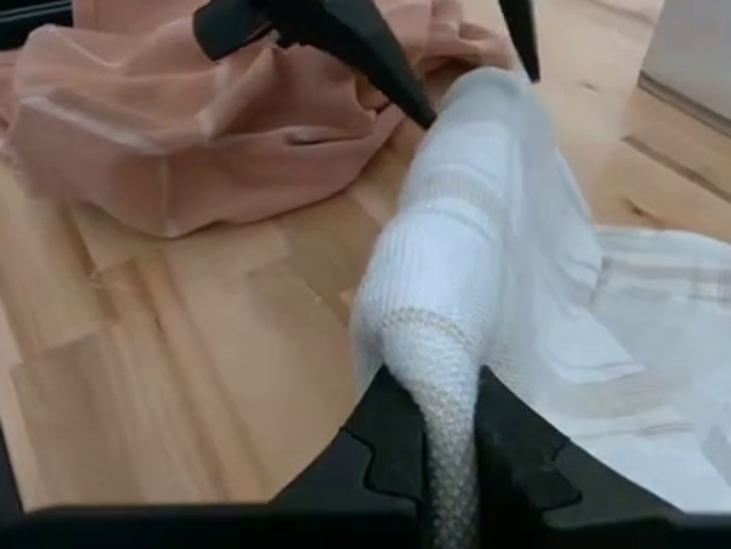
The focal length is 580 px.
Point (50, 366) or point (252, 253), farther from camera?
point (252, 253)
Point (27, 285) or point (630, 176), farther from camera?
point (630, 176)
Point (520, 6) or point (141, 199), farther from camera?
point (141, 199)
